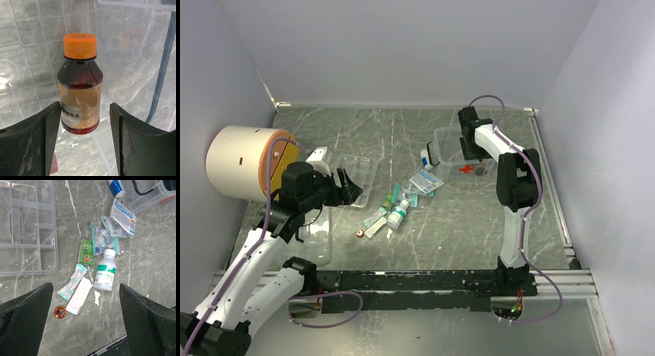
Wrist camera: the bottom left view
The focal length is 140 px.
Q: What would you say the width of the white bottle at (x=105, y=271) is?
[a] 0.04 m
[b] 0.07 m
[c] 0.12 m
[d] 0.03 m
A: [a] 0.04 m
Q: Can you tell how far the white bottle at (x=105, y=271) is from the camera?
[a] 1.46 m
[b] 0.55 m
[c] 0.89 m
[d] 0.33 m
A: [d] 0.33 m
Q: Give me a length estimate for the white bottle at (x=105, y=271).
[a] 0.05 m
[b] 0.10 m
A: [b] 0.10 m
